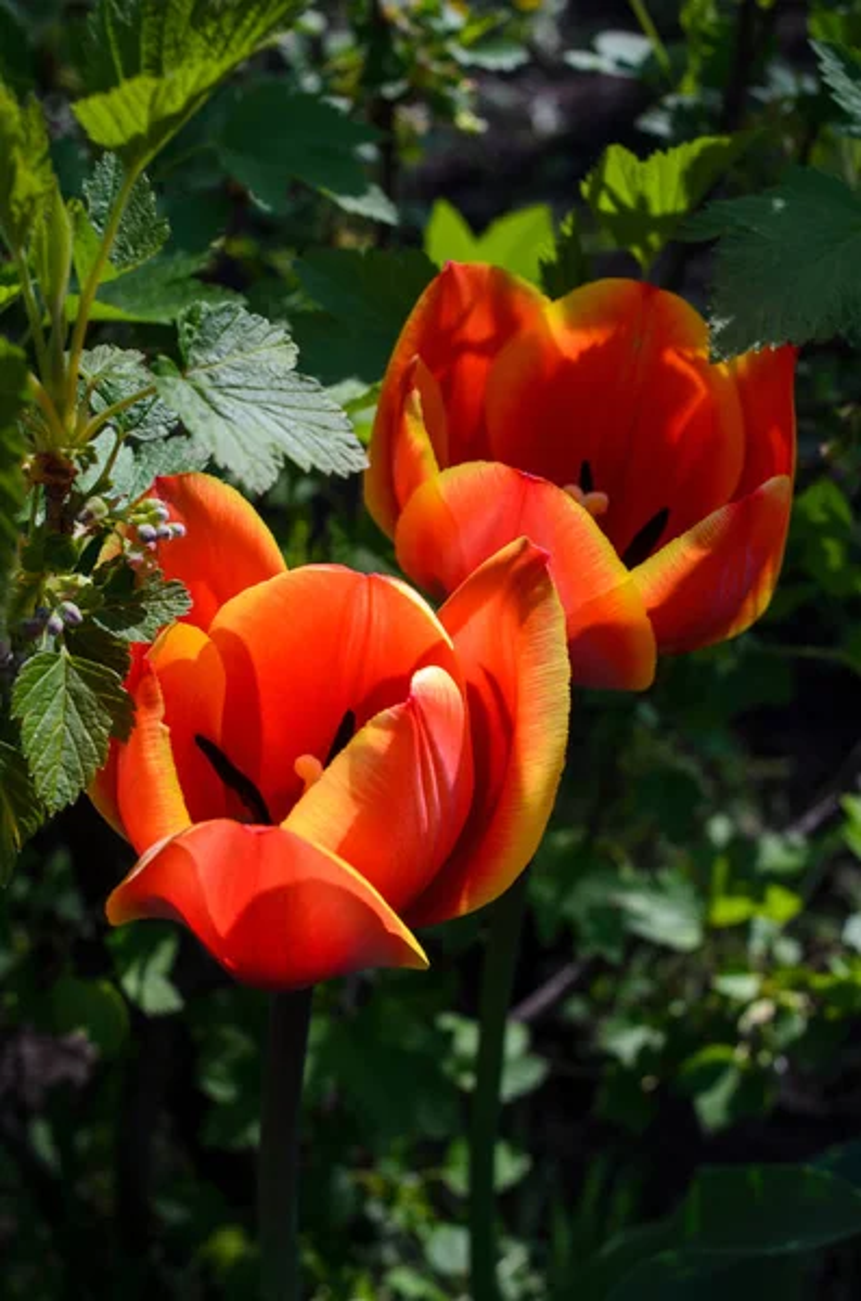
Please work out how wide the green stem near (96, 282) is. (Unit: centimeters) 0.2 cm
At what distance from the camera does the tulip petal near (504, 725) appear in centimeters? 38.6 cm
